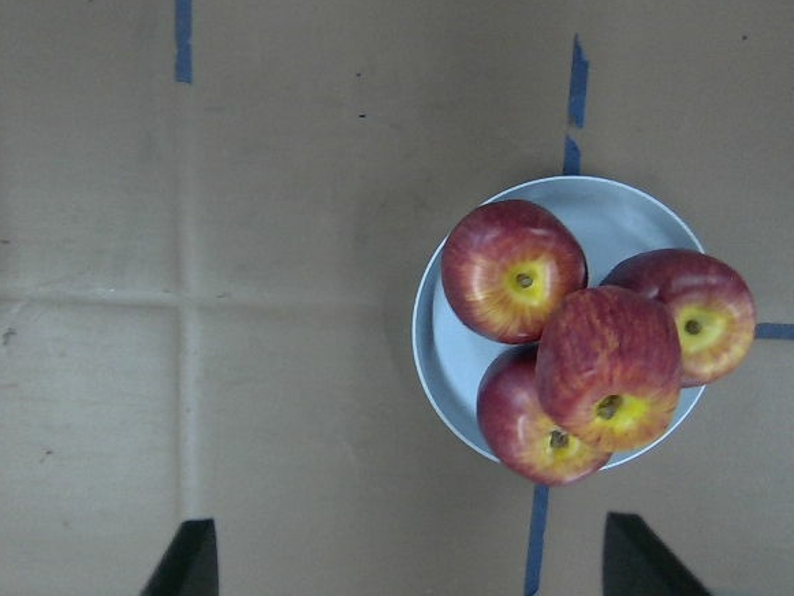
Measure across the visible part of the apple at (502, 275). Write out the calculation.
Physical size ~ 7.1 cm
Edge pixels: (462, 320), (555, 216)
Size in pixels = sqrt((555 - 462)**2 + (320 - 216)**2) = 140 px
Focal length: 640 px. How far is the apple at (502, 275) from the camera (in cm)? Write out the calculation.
Distance = focal length * physical size / size in pixels = 640 * 7.1 / 140 = 32.5 cm
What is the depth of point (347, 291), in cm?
39.5
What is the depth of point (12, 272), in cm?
40.1
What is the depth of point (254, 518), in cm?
42.0
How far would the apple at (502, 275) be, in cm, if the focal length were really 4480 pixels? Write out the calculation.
Distance = focal length * physical size / size in pixels = 4480 * 7.1 / 140 = 227.2 cm
